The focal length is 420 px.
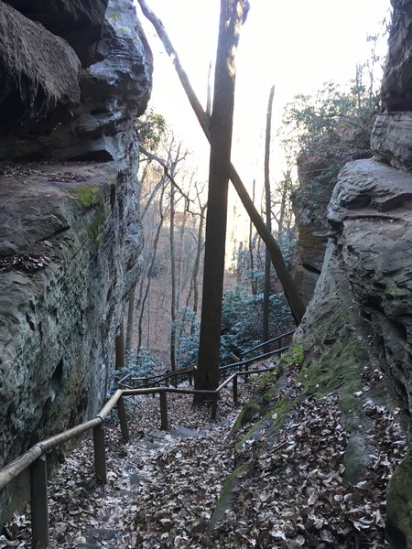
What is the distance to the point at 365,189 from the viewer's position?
8.08 m

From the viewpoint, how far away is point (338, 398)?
4.95m

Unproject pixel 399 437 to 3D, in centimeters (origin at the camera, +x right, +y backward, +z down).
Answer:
(167, -364, 141)

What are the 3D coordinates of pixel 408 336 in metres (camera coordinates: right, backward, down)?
(1.81, -3.76, 0.55)

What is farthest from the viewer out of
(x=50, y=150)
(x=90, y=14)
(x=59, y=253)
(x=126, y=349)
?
(x=126, y=349)

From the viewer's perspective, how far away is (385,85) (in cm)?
849

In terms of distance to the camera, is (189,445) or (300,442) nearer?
(300,442)

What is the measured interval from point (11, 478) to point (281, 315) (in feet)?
57.0

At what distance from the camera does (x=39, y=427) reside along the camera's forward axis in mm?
5070

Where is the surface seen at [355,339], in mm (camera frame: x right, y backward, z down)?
(2133, -6012, 933)

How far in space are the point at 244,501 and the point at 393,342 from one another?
2.11 metres

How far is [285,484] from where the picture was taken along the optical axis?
3.93 metres

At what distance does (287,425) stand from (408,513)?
256 centimetres

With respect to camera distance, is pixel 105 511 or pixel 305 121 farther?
pixel 305 121

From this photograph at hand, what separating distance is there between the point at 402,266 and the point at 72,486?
4.59 metres

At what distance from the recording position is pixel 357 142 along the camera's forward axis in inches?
585

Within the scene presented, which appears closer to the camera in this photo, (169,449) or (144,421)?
(169,449)

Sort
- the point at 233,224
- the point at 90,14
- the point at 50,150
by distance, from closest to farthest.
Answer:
the point at 90,14
the point at 50,150
the point at 233,224

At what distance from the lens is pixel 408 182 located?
748 cm

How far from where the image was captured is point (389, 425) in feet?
12.7

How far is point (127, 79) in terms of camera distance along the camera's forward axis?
10.7 metres

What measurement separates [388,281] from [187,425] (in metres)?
6.30

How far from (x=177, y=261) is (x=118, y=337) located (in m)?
30.6
